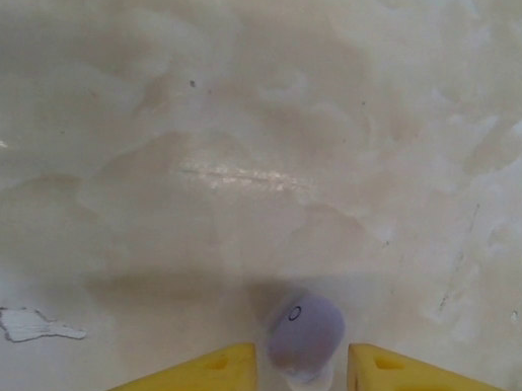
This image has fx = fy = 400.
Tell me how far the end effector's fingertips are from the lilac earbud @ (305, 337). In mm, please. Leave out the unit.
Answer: 6
